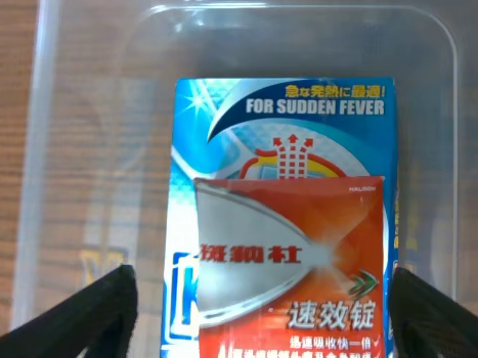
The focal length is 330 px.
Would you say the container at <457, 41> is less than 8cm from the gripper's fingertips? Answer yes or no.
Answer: No.
